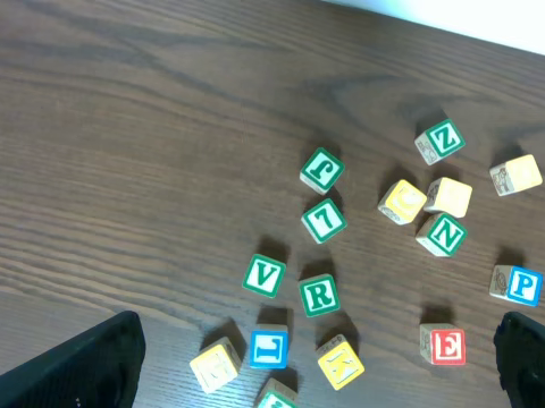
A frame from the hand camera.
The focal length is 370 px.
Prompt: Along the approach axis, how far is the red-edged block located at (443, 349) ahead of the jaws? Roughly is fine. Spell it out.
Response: sixteen centimetres

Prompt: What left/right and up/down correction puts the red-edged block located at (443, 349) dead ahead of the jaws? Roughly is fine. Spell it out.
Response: eleven centimetres to the right / eighteen centimetres down

